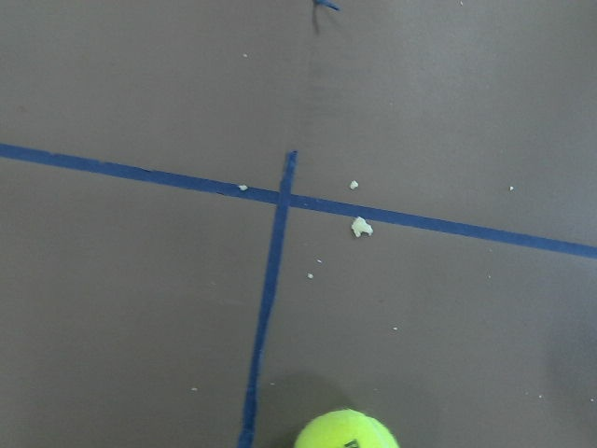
distance the surface at 257,380 to the surface at 333,391: 5.4 cm.
more distant: the surface at 5,244 or the surface at 267,72: The surface at 267,72.
camera depth of the surface at 257,380: 29.9 cm.
the surface at 80,388 z distance from camera: 28.0 cm.
the surface at 332,372 range from camera: 30.8 cm.
depth reading for the surface at 333,391: 30.5 cm.
